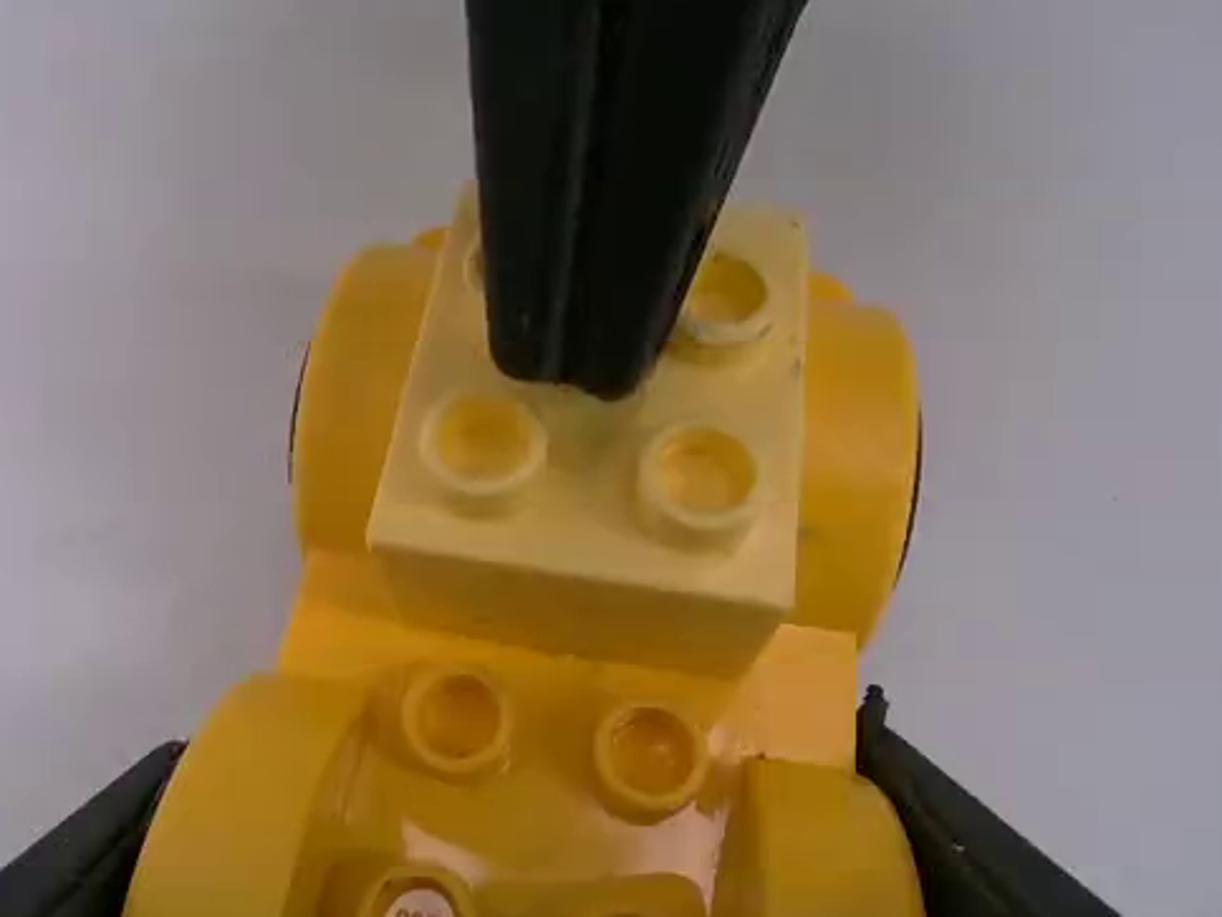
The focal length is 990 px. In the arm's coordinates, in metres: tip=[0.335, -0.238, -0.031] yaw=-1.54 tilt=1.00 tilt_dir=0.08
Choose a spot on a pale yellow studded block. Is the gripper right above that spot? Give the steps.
Pale yellow studded block: at (569, 536)
Spot straight below the gripper: (519, 789)
Error right in the image ≈ 0.006 m
Error up in the image ≈ 0.011 m
Image right, in the arm's axes = (cos(yaw), sin(yaw)) = (cos(-1.54), sin(-1.54)) = (0.031, -1.000)
Image up, in the arm's axes = (-sin(yaw), cos(yaw)) = (1.000, 0.031)
Move = error right × image right + error up × image up = 0.006 × (0.031, -1.000) + 0.011 × (1.000, 0.031) = (0.011, -0.006) m
Target = tip + move = (0.335, -0.238) + (0.011, -0.006) = (0.346, -0.244) m
Length of the move = √(0.011² + (-0.006)²) = 0.013 m
Lined up (within 0.02 m)? 0.013 < 0.02, so yes
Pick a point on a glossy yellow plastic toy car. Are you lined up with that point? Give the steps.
Glossy yellow plastic toy car: at (523, 829)
Spot straight below the gripper: (519, 789)
Error right in the image ≈ 0.002 m
Error up in the image ≈ -0.007 m
Image right, in the arm's axes = (cos(yaw), sin(yaw)) = (cos(-1.54), sin(-1.54)) = (0.031, -1.000)
Image up, in the arm's axes = (-sin(yaw), cos(yaw)) = (1.000, 0.031)
Move = error right × image right + error up × image up = 0.002 × (0.031, -1.000) + (-0.007) × (1.000, 0.031) = (-0.007, -0.002) m
Target = tip + move = (0.335, -0.238) + (-0.007, -0.002) = (0.328, -0.240) m
Length of the move = √((-0.007)² + (-0.002)²) = 0.007 m
Lined up (within 0.02 m)? 0.007 < 0.02, so yes
